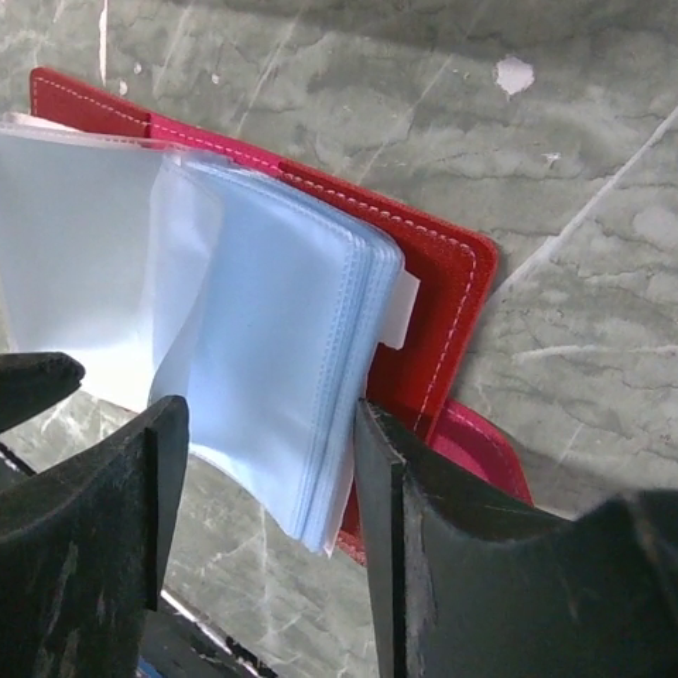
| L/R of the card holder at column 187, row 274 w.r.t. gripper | left |
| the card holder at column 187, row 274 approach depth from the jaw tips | 4 cm |
